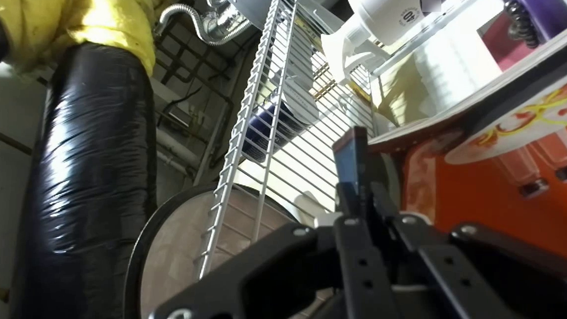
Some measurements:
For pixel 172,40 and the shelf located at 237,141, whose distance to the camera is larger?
Pixel 172,40.

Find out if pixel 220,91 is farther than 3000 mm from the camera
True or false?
False.

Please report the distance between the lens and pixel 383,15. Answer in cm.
40 cm.

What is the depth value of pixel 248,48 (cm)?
248 cm.

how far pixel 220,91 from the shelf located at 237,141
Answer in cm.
184 cm.

